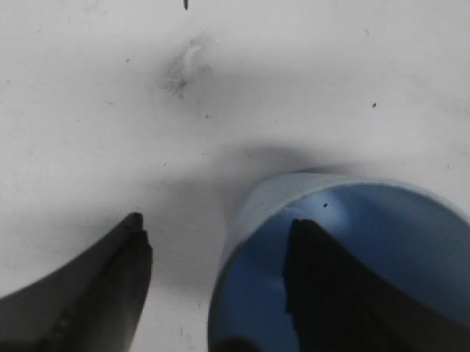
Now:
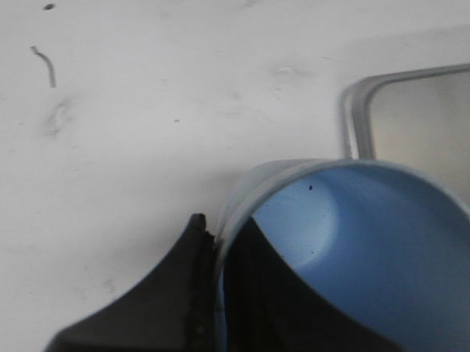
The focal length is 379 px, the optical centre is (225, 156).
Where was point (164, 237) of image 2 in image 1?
hidden
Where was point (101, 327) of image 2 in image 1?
on the gripper
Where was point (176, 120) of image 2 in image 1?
[369, 103]
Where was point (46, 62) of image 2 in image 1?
out of view
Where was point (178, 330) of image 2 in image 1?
on the gripper
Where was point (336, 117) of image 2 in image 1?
out of view
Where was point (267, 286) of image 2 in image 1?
on the gripper
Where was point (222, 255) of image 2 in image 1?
on the gripper
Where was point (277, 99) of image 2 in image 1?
out of view
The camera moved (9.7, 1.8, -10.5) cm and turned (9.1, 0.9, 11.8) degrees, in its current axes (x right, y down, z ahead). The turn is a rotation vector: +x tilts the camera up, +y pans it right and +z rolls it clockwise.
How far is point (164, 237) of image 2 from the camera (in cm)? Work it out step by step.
In image 1: hidden, so can't triangulate
Estimated depth ≈ 27.5 cm
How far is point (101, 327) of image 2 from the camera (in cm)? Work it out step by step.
In image 1: it moves with the camera, so can't triangulate
Estimated depth ≈ 6.1 cm
